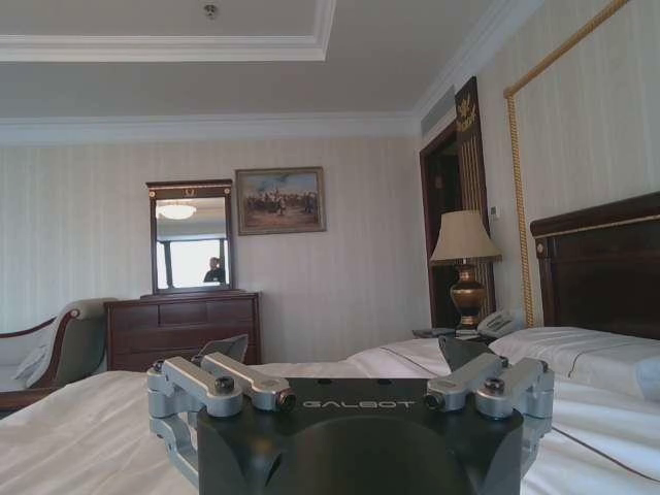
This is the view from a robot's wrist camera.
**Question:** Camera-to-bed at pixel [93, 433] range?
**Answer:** Approximately 0.95m

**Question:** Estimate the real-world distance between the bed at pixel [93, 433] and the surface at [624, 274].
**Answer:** Approximately 1.82m

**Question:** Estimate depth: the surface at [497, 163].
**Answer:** Approximately 2.45m

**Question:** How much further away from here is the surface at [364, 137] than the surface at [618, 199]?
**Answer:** Approximately 2.17m

